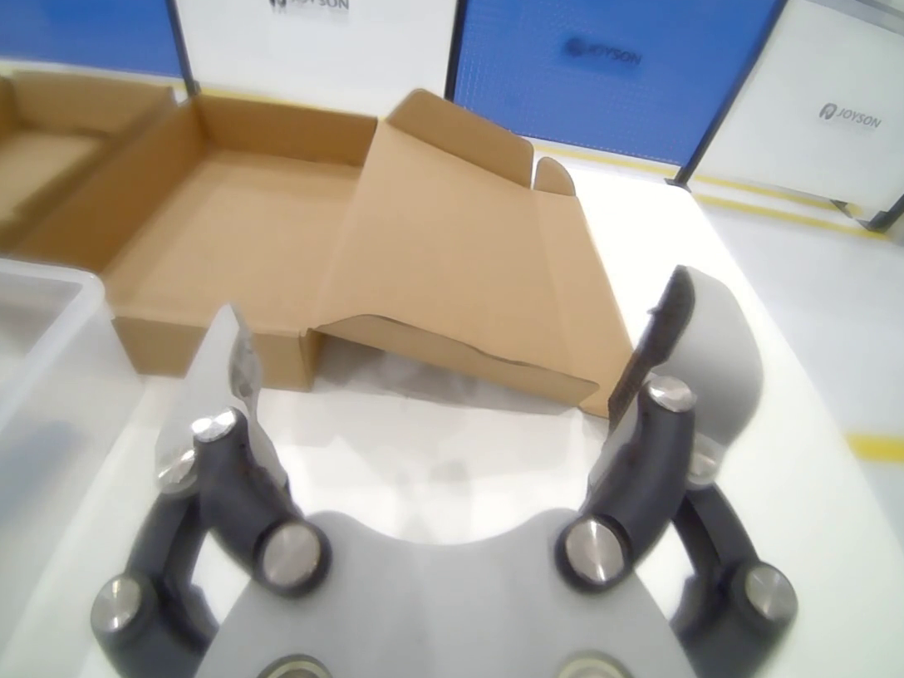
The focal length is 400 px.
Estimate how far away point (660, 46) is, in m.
1.997
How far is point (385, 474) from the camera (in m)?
0.258
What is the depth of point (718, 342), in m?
0.078
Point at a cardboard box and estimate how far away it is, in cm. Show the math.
Pixel: (410, 234)
Edges: (53, 214), (598, 259)
Size in pixels = sqrt((598 - 53)**2 + (259 - 214)**2) = 547 px
Actual size ~ 49.1 cm
Depth = focal length * actual size / size in pixels = 400 * 49.1 / 547 = 35.9 cm
